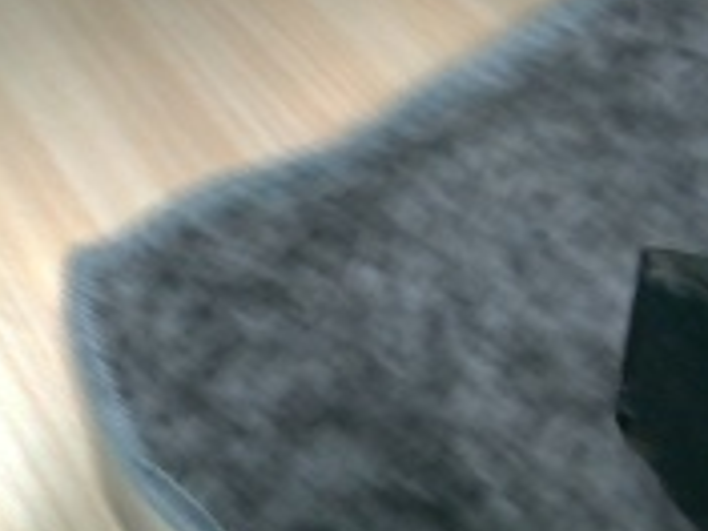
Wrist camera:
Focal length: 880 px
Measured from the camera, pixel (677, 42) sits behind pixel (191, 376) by 3.9cm.
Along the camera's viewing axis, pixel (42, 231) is 13.8cm out.
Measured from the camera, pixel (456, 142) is 15.5cm away.
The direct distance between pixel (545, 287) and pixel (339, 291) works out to 3.2cm.
